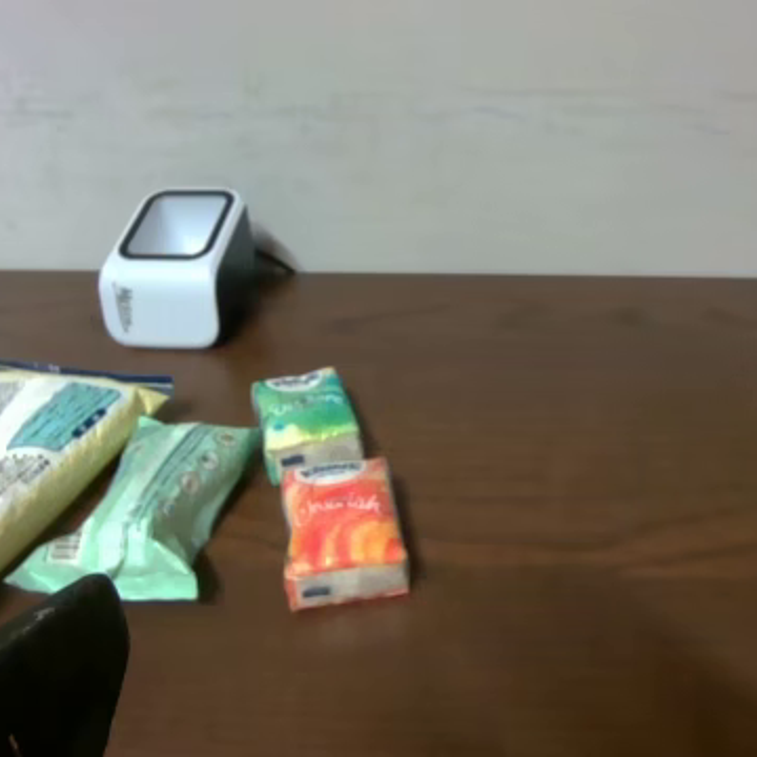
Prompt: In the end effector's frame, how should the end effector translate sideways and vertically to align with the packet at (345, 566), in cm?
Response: 4.7 centimeters left; 12.1 centimeters down

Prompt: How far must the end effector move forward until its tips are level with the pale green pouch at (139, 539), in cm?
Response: approx. 16.3 centimeters

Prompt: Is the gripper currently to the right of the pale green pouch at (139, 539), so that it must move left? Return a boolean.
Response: true

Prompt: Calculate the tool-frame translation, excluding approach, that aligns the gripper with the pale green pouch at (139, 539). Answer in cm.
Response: 13.6 centimeters left; 11.4 centimeters down

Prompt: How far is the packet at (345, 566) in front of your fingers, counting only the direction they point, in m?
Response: approx. 0.156 meters

